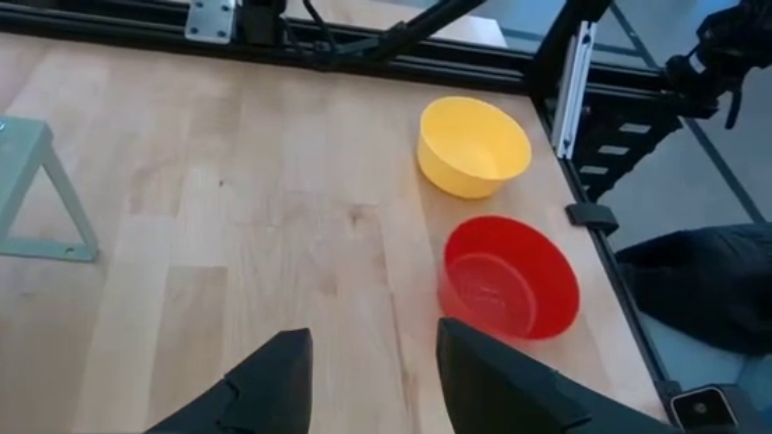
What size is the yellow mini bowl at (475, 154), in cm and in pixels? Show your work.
Actual size ≈ 11.8 cm
Opposite edges: (419, 142), (530, 155)
Size in pixels = √((530 - 419)² + (155 - 142)²) = 112 px
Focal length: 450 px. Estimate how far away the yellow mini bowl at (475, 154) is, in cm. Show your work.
Depth = focal length · actual size / size in pixels = 450 · 11.8 / 112 = 47.4 cm
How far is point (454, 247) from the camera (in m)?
0.402
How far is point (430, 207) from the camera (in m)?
0.456
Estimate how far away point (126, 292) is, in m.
0.351
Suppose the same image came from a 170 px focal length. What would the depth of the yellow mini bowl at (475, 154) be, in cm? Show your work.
Depth = focal length · actual size / size in pixels = 170 · 11.8 / 112 = 17.9 cm
